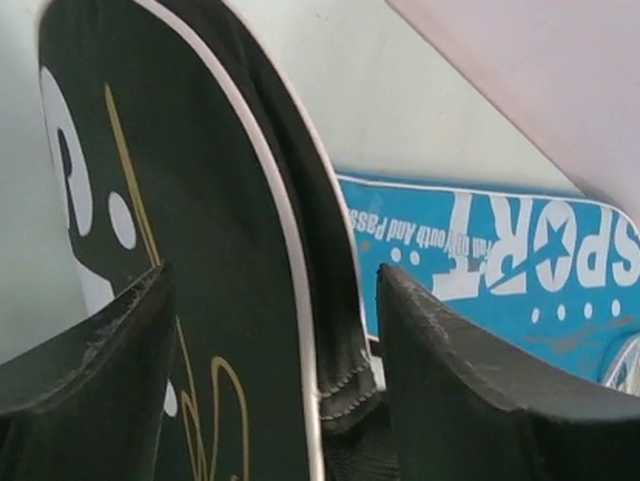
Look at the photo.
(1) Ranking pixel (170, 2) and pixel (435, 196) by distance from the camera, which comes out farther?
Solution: Pixel (435, 196)
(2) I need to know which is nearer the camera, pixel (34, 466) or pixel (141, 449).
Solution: Pixel (34, 466)
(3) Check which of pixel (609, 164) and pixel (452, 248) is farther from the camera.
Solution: Pixel (609, 164)
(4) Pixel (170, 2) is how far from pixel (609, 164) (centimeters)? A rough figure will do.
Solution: 65cm
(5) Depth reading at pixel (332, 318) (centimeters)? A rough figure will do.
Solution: 15cm
